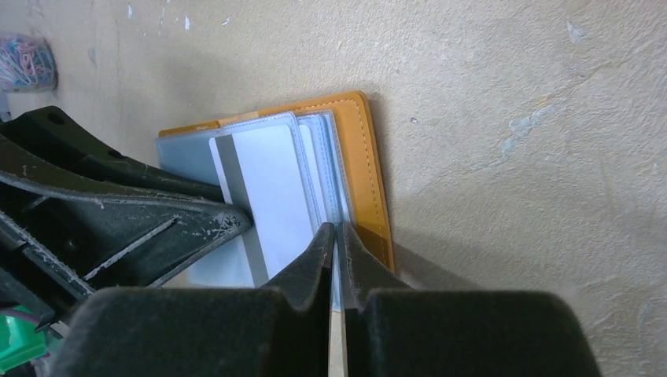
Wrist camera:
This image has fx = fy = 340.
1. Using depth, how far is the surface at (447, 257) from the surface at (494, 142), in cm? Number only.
4.6
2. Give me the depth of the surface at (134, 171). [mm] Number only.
175
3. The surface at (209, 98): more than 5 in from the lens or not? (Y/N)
Y
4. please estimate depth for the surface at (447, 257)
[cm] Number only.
13.0
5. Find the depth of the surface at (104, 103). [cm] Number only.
29.3
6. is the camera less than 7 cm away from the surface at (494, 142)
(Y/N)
N
